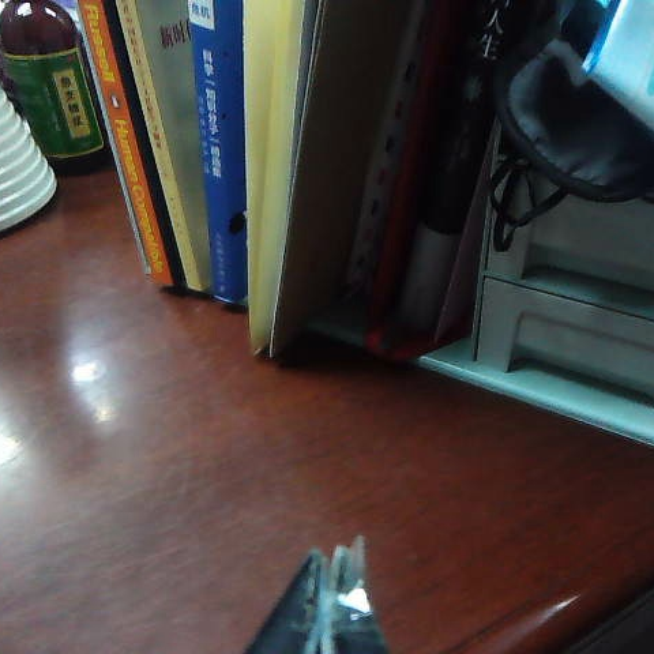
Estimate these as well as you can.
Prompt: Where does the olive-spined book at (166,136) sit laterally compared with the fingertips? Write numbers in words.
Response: twelve centimetres left

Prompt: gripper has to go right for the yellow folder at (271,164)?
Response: no

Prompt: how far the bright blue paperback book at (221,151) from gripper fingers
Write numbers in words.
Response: twenty-eight centimetres

